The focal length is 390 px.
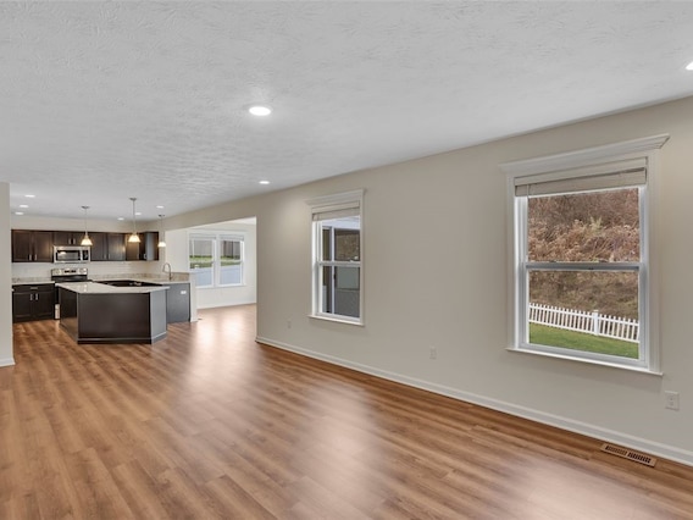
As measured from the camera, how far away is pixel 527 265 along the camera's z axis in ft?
11.6

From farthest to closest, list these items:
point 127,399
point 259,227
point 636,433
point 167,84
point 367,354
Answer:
point 259,227
point 367,354
point 127,399
point 636,433
point 167,84

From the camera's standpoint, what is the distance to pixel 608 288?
321 cm

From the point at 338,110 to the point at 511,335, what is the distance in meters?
2.46

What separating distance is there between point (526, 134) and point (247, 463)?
3.49 metres

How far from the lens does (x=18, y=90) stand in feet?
7.70

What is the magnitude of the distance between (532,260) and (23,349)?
7313mm

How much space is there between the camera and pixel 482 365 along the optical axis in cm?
375

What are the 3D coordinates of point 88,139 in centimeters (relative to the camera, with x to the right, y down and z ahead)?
(-231, -107, 336)

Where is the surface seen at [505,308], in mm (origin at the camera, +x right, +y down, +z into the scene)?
(1453, 442, 3593)

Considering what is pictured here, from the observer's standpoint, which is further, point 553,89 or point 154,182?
point 154,182

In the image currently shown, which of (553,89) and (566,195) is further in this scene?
(566,195)

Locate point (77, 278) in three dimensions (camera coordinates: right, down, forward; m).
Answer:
(-6.89, 0.49, 9.60)

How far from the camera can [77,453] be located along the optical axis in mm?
2751

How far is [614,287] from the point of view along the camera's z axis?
3166mm

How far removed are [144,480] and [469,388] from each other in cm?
288

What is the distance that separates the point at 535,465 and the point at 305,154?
3331mm

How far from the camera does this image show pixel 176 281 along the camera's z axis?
350 inches

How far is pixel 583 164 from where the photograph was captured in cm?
317

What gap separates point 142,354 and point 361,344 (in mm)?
3384

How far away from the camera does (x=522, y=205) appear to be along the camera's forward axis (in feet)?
11.7

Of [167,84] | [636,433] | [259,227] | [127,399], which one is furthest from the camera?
[259,227]

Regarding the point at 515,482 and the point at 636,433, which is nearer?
the point at 515,482
